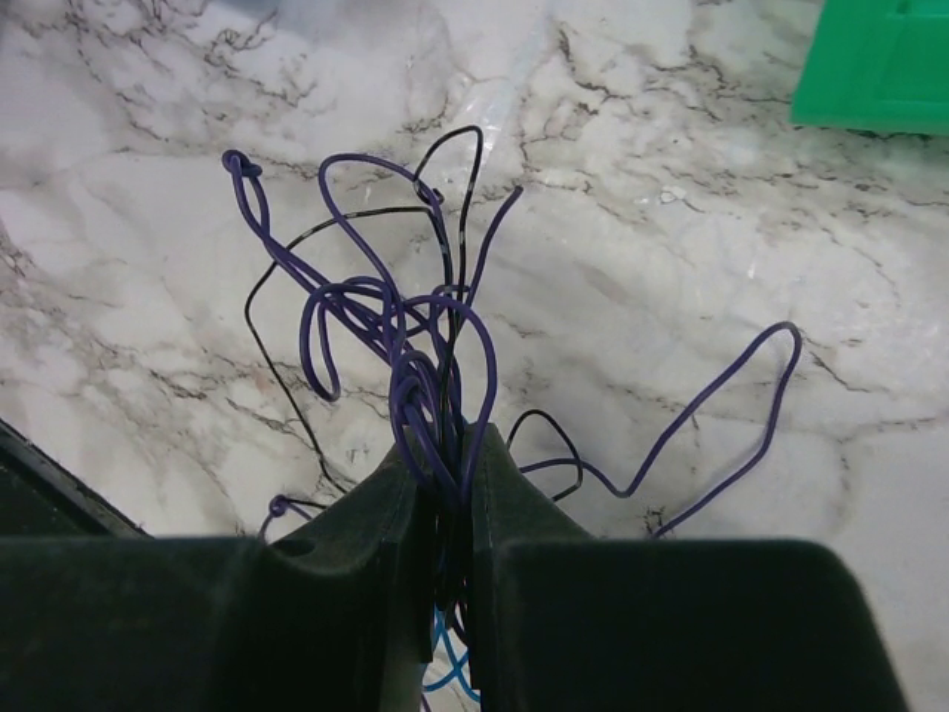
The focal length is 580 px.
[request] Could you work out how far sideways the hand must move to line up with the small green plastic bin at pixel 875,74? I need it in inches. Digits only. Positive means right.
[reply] 3.6
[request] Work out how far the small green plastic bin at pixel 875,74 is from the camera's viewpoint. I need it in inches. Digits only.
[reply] 4.9
